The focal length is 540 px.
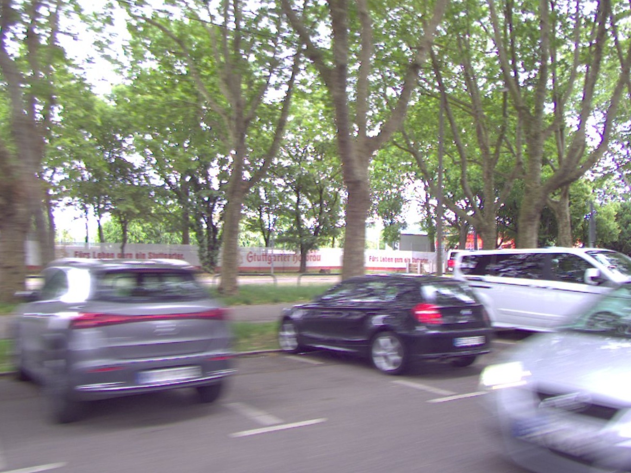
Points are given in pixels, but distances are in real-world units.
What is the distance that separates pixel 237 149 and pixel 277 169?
23576 millimetres

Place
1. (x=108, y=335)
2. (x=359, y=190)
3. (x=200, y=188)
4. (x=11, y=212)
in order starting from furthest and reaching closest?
(x=200, y=188) → (x=11, y=212) → (x=359, y=190) → (x=108, y=335)

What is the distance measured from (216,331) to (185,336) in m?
0.37

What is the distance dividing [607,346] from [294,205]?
163 ft

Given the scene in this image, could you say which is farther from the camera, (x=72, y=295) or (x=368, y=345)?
(x=368, y=345)

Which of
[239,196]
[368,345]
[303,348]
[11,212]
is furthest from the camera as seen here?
[239,196]

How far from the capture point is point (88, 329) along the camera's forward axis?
4728 millimetres

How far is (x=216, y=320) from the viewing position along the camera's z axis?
5398 millimetres

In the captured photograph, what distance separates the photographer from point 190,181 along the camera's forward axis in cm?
4089

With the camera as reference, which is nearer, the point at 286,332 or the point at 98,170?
the point at 286,332

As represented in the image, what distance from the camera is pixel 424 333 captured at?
759 cm

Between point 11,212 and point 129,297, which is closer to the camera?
point 129,297

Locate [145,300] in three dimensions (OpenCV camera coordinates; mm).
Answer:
(-1643, 589, 5045)

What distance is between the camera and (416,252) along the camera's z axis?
56985mm

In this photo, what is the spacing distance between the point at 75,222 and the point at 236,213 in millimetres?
25893

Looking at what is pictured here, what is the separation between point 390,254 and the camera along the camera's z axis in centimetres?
5460

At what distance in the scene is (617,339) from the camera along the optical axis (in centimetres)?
436

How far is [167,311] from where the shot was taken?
514cm

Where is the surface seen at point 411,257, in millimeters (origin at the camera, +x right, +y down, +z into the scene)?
(9892, 2106, 56429)

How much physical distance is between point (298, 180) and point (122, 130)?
14.7 metres

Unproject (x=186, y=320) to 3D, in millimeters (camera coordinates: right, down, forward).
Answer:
(-1278, 800, 5168)

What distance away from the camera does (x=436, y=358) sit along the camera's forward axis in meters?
8.67

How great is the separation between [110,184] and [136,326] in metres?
35.1
